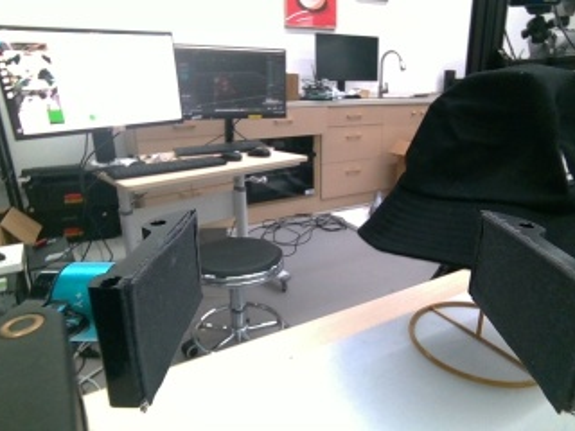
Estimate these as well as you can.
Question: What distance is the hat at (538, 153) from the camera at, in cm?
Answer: approx. 31.9 centimetres

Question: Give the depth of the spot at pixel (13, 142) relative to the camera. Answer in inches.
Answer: approx. 99.6 inches

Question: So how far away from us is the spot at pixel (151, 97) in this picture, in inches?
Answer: approx. 62.6 inches

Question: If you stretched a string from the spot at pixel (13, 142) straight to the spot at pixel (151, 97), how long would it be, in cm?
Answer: approx. 152.9 centimetres

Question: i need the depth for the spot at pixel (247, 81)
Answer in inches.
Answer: approx. 73.5 inches

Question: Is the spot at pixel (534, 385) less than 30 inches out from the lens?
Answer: yes

